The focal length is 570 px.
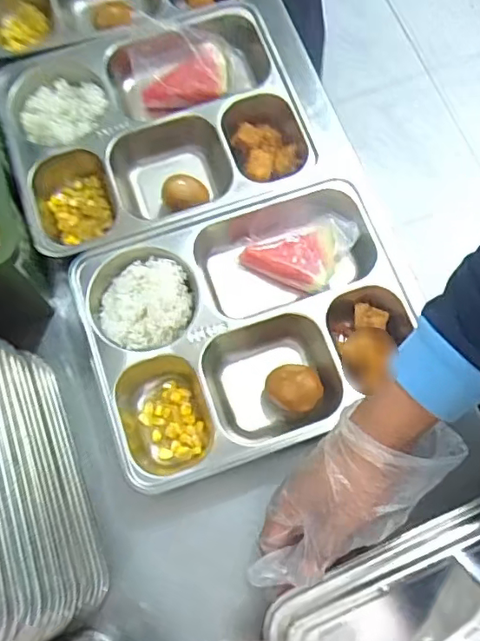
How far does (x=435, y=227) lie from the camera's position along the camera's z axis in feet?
4.963

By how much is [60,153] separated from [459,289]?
38.9 cm

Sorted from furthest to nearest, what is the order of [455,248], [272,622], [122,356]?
[455,248] → [122,356] → [272,622]

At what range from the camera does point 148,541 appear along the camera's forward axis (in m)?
0.493

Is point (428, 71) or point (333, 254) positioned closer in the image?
point (333, 254)

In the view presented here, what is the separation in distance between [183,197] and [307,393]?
0.220m

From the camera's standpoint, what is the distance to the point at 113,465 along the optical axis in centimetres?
50.3

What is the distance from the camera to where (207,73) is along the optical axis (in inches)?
22.64

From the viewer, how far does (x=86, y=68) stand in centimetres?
56.8

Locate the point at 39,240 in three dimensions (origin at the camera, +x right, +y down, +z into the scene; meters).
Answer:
(-0.181, -0.073, 0.513)

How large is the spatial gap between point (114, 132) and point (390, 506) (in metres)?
0.417

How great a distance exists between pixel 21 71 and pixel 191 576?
0.507 metres

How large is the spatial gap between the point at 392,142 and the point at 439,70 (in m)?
0.272

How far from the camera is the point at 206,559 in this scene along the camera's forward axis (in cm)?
49.6

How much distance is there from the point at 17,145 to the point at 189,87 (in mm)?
181

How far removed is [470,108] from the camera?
61.47 inches

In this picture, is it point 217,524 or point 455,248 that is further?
point 455,248

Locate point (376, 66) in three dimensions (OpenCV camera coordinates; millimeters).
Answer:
(389, -725, 1632)

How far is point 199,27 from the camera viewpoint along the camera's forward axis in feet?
1.956

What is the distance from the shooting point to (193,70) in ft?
1.878

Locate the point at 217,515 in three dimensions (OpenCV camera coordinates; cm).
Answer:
(-2.0, 17.1, 49.9)

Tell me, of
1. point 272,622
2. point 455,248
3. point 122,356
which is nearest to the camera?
point 272,622

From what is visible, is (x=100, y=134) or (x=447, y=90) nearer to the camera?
(x=100, y=134)
